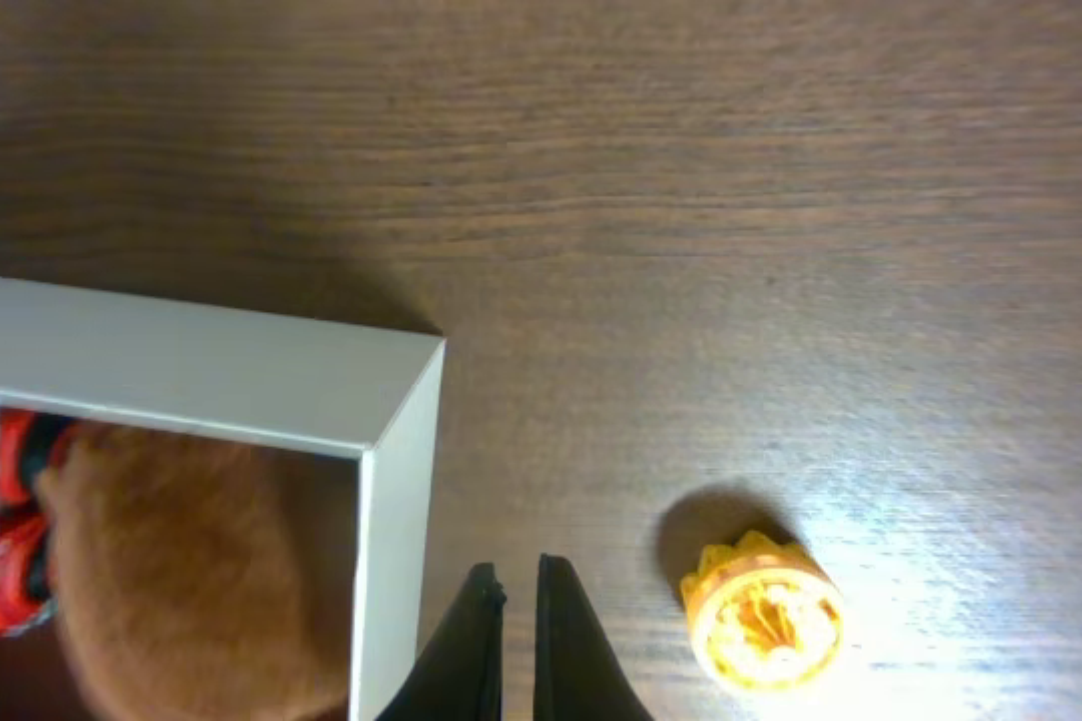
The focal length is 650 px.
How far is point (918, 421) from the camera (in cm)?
21.6
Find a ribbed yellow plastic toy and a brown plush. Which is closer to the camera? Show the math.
Ribbed yellow plastic toy: at (762, 597), depth: about 21.0 cm
Brown plush: at (197, 641), depth: about 16.3 cm
Depths: 16.3 < 21.0
Closer: brown plush
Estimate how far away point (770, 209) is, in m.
0.20
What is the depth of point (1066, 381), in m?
0.21
